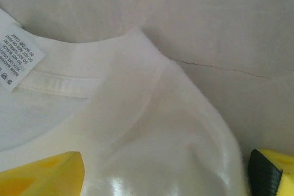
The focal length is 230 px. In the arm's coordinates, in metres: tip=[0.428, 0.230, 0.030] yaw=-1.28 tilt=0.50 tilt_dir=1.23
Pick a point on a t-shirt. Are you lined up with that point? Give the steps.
T-shirt: pixel (154, 135)
Going straight down, the gripper lands at: (167, 161)
Gap right in the picture ≈ -0.007 m
Gap up in the picture ≈ 0.008 m
Picture right, in the arm's axes = (cos(yaw), sin(yaw)) = (cos(-1.28), sin(-1.28)) = (0.287, -0.958)
Picture up, in the arm's axes = (-sin(yaw), cos(yaw)) = (0.958, 0.287)
Move = gap right × picture right + gap up × picture up = -0.007 × (0.287, -0.958) + 0.008 × (0.958, 0.287) = (0.006, 0.009) m
New position = tip + move = (0.428, 0.230) + (0.006, 0.009) = (0.434, 0.239) m
Length of the move = √(0.006² + 0.009²) = 0.011 m
Lined up (within 0.02 m)? 0.011 < 0.02, so yes
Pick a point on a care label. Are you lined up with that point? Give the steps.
Care label: pixel (15, 61)
Going straight down, the gripper lands at: (167, 161)
Gap right in the picture ≈ -0.098 m
Gap up in the picture ≈ 0.038 m
Picture right, in the arm's axes = (cos(yaw), sin(yaw)) = (cos(-1.28), sin(-1.28)) = (0.287, -0.958)
Picture up, in the arm's axes = (-sin(yaw), cos(yaw)) = (0.958, 0.287)
Move = gap right × picture right + gap up × picture up = -0.098 × (0.287, -0.958) + 0.038 × (0.958, 0.287) = (0.008, 0.105) m
New position = tip + move = (0.428, 0.230) + (0.008, 0.105) = (0.436, 0.335) m
Length of the move = √(0.008² + 0.105²) = 0.105 m
Lined up (within 0.02 m)? 0.105 ≥ 0.02, so no
